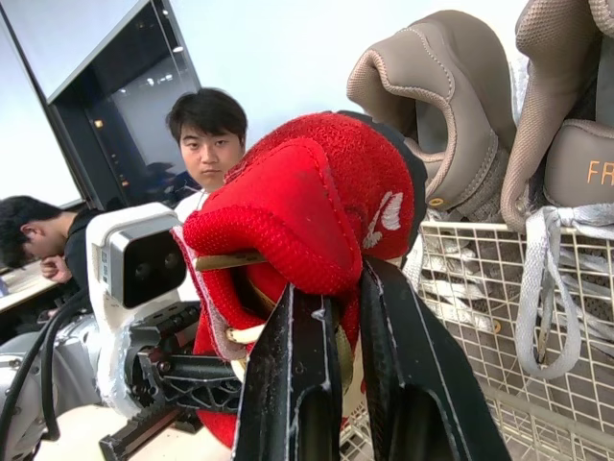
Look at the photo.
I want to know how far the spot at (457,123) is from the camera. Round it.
7 in
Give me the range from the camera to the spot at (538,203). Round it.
7 in
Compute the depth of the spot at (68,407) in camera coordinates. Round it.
9 in
